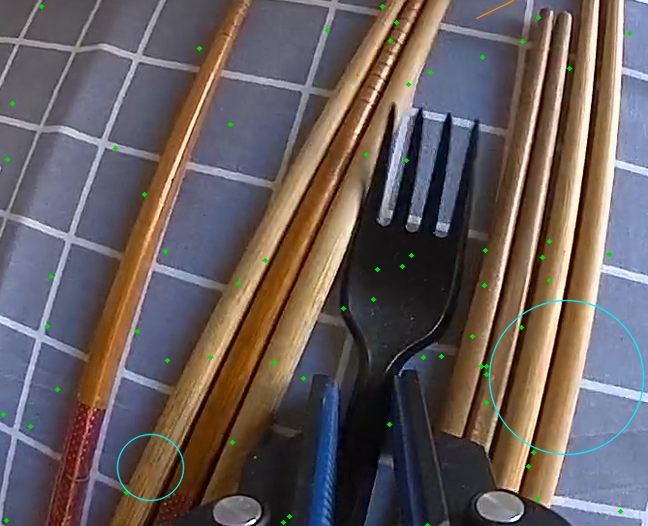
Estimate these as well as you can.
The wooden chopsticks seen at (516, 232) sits 13.2 centimetres from the camera.
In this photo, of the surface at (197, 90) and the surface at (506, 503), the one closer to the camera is the surface at (506, 503).
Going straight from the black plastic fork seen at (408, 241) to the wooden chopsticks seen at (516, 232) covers 2.5 centimetres.
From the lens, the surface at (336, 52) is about 15.2 centimetres away.
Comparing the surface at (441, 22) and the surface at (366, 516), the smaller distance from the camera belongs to the surface at (366, 516).
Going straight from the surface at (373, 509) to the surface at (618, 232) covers 8.7 centimetres.
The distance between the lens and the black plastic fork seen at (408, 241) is 13.7 centimetres.
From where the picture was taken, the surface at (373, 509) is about 12.5 centimetres away.
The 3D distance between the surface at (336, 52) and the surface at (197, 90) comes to 3.9 centimetres.
